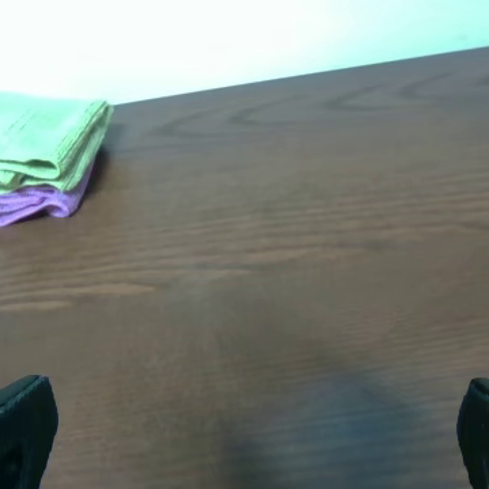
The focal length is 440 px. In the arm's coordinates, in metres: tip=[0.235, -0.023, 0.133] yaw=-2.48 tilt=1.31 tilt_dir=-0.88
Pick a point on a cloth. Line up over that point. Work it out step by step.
Cloth: at (19, 133)
Where the gripper would land: below the image
Offset right in the image ≈ -0.219 m
Offset up in the image ≈ 0.314 m
Image right, in the arm's axes = (cos(yaw), sin(yaw)) = (cos(-2.48), sin(-2.48)) = (-0.789, -0.614)
Image up, in the arm's axes = (-sin(yaw), cos(yaw)) = (0.614, -0.789)
Move = offset right · image right + offset up · image up = -0.219 · (-0.789, -0.614) + 0.314 · (0.614, -0.789) = (0.366, -0.113) m
Goal = tip + move = (0.235, -0.023) + (0.366, -0.113) = (0.601, -0.136) m
Distance to move = √(0.366² + (-0.113)²) = 0.383 m
Lined up before the move (within 0.02 m)? 0.383 ≥ 0.02, so no
